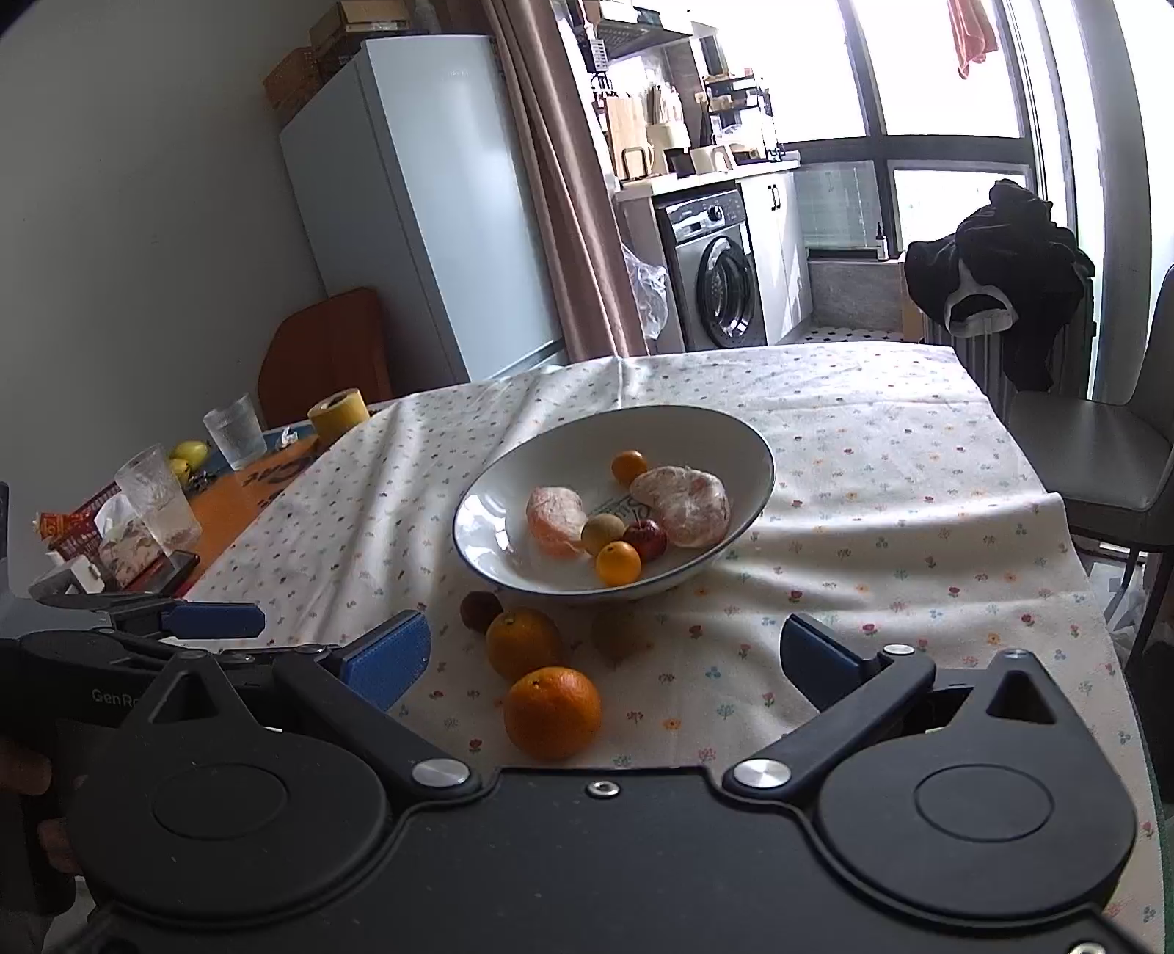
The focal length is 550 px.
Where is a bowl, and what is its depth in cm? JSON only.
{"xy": [572, 455], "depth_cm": 41.7}
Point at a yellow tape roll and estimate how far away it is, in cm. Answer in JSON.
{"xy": [344, 409], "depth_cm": 65.7}
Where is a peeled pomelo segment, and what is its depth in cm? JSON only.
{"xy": [556, 518], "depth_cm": 34.7}
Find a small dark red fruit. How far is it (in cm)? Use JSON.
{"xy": [646, 534], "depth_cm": 31.1}
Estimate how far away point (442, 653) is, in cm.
29.6
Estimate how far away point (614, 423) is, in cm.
42.2
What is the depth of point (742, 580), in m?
0.290
